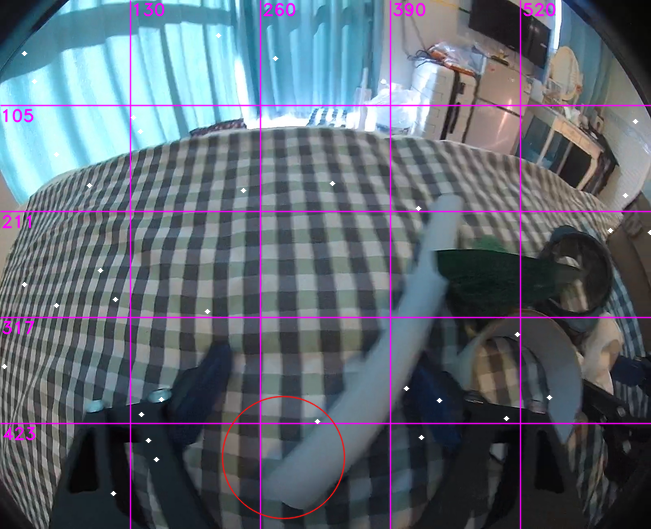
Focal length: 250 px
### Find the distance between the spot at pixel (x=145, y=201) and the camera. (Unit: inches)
5.5 inches

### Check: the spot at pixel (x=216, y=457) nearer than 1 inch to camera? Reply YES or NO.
NO

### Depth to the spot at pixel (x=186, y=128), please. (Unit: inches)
34.8 inches

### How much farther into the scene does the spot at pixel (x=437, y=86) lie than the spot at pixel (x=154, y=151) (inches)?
29.5 inches

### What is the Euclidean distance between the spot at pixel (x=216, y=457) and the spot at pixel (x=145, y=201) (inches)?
6.3 inches

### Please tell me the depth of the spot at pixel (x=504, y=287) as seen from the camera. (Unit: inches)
3.0 inches

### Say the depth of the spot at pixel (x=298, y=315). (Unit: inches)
4.0 inches

